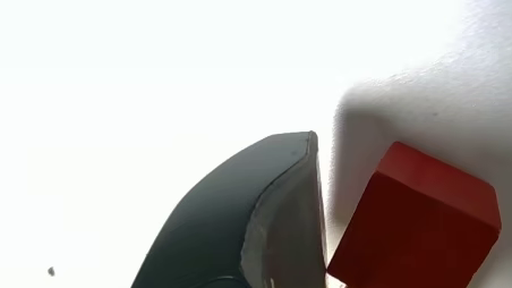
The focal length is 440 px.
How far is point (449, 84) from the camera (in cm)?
15.3
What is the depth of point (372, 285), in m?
0.13
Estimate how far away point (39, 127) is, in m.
0.22
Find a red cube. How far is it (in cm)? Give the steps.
Pixel: (424, 228)
Edge pixels: (358, 206), (479, 266)
Apparent span = sqrt((479 - 358)^2 + (266 - 206)^2) = 135 px
Actual span: about 3.7 cm
Depth = focal length * actual span / apparent span = 440 * 3.7 / 135 = 12.1 cm
